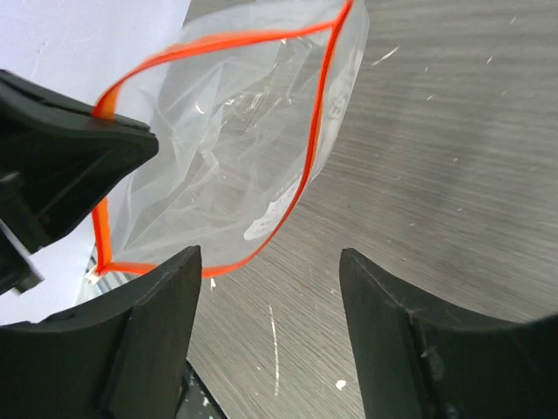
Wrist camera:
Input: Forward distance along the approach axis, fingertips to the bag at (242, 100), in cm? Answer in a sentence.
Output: The forward distance from the fingertips along the gripper's axis to the bag at (242, 100) is 28.4 centimetres.
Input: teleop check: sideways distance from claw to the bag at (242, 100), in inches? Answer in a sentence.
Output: Centering the tool tip on the bag at (242, 100) calls for a sideways translation of 1.4 inches to the left.
